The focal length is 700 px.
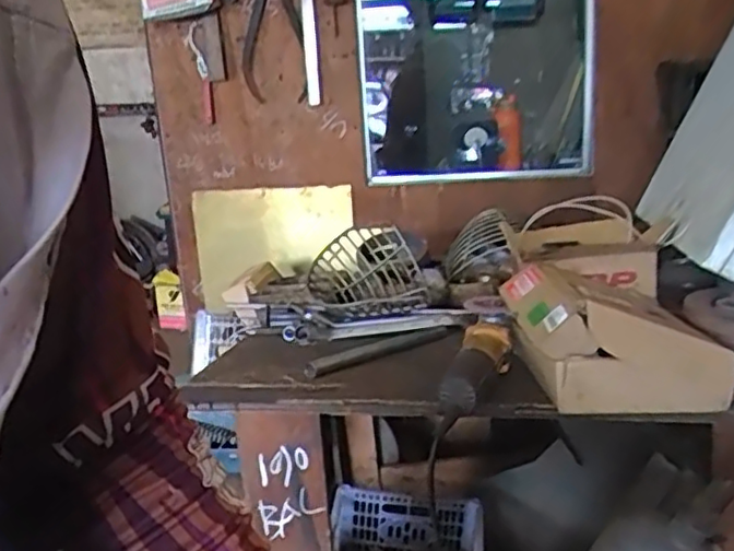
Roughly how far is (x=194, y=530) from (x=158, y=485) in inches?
1.00

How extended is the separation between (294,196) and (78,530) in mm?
1799

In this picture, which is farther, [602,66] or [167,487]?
[602,66]

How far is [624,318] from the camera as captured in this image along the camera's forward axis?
0.82m

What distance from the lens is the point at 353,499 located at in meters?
1.58

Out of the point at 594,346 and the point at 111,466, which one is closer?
the point at 111,466

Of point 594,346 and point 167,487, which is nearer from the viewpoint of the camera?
point 167,487

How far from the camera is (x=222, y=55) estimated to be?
1890 millimetres

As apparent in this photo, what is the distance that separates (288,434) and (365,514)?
2.158 feet

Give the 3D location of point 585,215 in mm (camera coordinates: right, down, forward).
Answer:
(400, -109, 1286)

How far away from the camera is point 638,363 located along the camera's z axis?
78.6 centimetres

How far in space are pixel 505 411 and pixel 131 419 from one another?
65.9 cm

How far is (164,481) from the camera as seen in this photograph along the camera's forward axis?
0.32 m

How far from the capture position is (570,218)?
4.399 ft

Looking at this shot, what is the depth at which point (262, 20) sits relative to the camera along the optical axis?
1.85m

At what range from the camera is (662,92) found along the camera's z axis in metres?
1.49

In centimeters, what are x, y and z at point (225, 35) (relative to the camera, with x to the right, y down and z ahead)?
(-37.5, -63.6, 186.5)

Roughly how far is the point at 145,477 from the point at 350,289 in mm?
1097

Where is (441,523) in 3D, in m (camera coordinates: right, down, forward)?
(0.165, 0.544, 1.548)

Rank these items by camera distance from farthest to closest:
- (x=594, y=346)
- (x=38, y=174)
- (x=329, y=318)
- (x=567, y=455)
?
(x=567, y=455) → (x=329, y=318) → (x=594, y=346) → (x=38, y=174)

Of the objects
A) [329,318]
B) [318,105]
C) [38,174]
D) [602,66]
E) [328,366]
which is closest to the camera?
[38,174]

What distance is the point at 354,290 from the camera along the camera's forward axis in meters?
1.40

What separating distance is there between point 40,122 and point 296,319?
1.12m
